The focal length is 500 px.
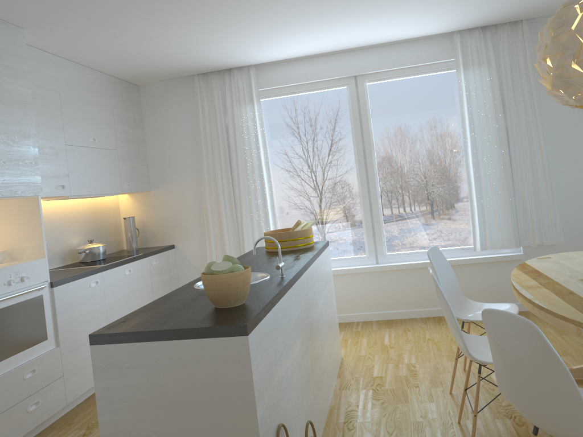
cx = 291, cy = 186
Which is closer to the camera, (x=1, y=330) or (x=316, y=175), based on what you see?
(x=1, y=330)

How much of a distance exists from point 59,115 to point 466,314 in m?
3.41

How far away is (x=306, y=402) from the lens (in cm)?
252

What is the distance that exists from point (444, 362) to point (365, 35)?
9.31 feet

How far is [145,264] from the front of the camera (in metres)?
4.75

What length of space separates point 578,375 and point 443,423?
1.02 meters

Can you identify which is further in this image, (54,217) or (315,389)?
(54,217)

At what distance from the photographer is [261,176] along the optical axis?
517cm

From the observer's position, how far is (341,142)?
203 inches

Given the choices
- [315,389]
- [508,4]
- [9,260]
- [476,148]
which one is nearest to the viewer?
[315,389]

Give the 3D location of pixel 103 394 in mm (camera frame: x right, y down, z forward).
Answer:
(-681, 753, 1824)

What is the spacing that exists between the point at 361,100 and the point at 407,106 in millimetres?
456

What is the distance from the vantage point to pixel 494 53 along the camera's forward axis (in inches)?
186

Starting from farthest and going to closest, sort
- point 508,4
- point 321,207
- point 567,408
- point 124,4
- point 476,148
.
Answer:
point 321,207
point 476,148
point 508,4
point 124,4
point 567,408

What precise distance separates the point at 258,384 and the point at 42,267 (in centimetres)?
227

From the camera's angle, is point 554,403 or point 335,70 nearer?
point 554,403

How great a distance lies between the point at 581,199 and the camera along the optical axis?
4.66 meters

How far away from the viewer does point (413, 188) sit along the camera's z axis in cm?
503

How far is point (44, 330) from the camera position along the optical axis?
11.0 feet

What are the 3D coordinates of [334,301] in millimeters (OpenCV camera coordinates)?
(341, 908, 3993)

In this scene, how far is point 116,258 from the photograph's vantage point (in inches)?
182

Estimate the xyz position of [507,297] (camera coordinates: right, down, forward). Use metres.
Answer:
(2.05, 1.06, 4.79)

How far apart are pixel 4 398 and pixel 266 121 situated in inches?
132
